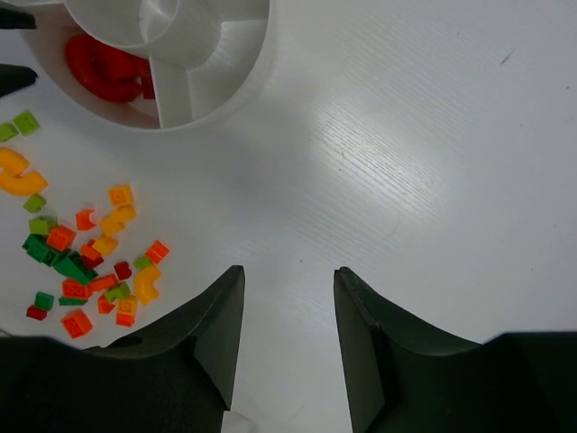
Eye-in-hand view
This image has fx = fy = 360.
The Euclidean distance from the gripper fingertips to the small red plastic brick at (32, 311) is 34 cm.
